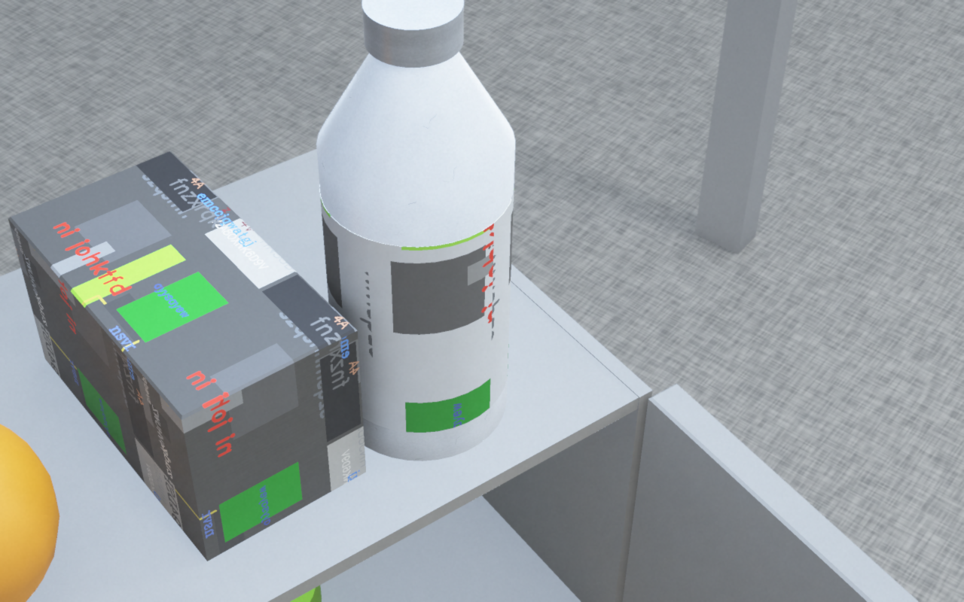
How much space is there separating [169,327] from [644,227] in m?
2.049

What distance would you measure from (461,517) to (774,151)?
205.0cm

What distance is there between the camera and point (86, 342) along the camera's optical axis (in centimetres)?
50.0

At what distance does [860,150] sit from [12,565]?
7.810 feet

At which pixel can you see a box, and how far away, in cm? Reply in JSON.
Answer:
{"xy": [194, 349], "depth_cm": 46.8}

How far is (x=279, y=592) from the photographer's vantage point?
1.594 feet

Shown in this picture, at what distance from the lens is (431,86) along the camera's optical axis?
442 millimetres

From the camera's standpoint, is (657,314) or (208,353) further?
(657,314)

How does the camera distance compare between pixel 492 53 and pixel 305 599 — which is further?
pixel 492 53

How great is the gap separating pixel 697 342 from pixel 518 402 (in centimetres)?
176.3

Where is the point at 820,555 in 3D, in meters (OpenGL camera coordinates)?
(0.114, -0.086, -0.500)

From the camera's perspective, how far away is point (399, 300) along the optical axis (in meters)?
0.476

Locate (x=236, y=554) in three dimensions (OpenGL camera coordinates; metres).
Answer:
(-0.082, -0.085, -0.497)

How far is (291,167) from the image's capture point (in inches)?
25.73

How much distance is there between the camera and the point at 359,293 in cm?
48.2

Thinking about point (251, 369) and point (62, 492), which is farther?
point (62, 492)

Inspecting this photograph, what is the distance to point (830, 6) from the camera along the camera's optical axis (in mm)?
3011

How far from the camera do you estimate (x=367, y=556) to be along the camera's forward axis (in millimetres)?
503
